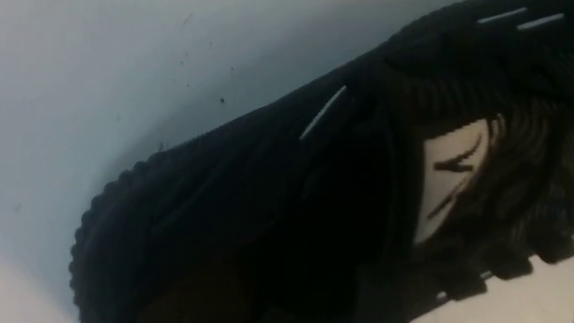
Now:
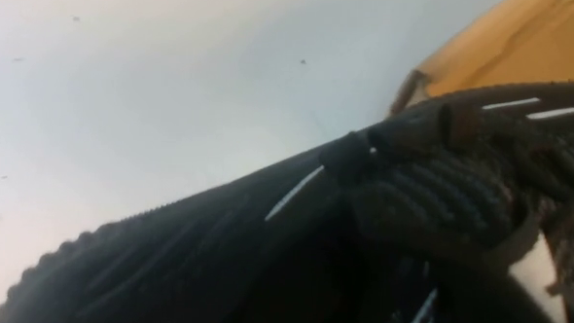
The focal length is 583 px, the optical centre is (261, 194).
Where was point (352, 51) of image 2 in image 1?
out of view
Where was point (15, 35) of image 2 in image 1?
out of view
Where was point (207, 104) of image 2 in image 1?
out of view
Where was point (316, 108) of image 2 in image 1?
out of view
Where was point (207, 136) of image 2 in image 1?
out of view
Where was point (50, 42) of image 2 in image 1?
out of view
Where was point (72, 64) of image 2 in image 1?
out of view
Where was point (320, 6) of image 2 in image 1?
out of view
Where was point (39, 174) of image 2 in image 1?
out of view
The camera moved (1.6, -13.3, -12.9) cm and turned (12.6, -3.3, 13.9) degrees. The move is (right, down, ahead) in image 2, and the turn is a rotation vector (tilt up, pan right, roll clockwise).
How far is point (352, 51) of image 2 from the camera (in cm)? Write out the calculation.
Match in image 1: out of view, so can't triangulate
Depth by eye ~ 43.6 cm
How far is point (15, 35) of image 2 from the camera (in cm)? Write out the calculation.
Match in image 1: out of view, so can't triangulate
Depth by eye ~ 44.3 cm
